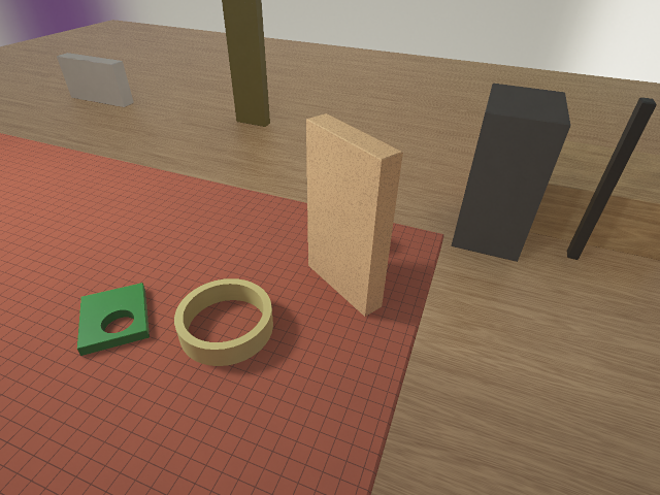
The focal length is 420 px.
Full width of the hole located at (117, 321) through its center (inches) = 1.2
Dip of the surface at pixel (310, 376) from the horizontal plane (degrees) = 0
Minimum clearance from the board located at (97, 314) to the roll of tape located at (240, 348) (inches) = 1.1
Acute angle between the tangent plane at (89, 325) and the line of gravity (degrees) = 90
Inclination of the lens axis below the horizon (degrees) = 38
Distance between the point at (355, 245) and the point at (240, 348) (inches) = 5.5
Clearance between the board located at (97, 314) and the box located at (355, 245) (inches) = 7.1
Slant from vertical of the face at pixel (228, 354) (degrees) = 0
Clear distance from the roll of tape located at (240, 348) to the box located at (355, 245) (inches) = 2.9
